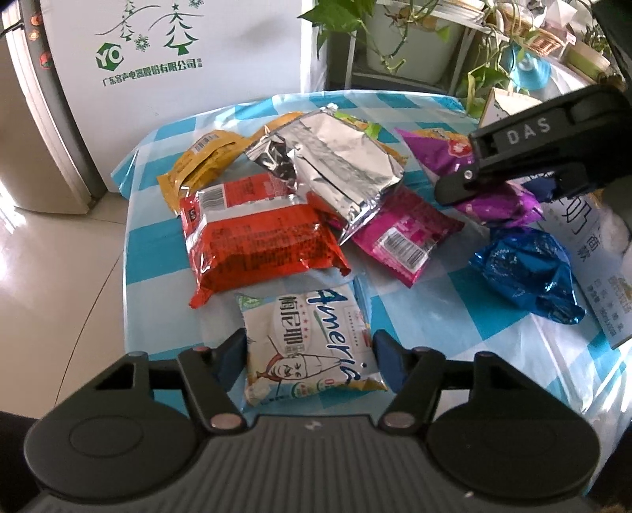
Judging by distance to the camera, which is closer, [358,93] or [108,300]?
[358,93]

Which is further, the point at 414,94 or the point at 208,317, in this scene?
the point at 414,94

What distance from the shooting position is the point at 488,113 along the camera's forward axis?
0.250 m

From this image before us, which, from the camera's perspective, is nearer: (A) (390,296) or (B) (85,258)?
(A) (390,296)

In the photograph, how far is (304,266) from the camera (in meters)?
0.176

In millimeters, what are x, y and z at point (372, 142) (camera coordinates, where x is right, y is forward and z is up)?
(39, 176, 79)

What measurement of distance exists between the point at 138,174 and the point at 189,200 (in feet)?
0.385

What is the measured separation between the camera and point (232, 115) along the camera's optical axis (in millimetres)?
332

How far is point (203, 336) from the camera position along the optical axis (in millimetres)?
161

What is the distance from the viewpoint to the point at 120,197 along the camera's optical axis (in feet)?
2.104

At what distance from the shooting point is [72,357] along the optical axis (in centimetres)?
40.5

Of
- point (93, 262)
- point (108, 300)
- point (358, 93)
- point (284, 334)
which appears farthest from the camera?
point (93, 262)

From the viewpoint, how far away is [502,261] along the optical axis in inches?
6.34

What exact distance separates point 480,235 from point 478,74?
0.300 m

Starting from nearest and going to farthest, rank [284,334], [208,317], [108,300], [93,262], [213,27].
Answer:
1. [284,334]
2. [208,317]
3. [213,27]
4. [108,300]
5. [93,262]

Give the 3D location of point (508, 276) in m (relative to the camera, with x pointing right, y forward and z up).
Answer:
(0.128, 0.161, -0.007)

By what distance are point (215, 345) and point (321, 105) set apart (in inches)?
13.29

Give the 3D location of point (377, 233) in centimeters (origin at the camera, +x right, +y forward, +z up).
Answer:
(4.2, 18.8, 2.1)

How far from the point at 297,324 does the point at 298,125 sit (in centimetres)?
12.6

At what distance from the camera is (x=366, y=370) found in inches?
4.98

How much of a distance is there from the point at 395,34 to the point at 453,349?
637mm

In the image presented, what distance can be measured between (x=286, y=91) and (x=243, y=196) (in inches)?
10.92

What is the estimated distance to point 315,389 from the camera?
122 millimetres
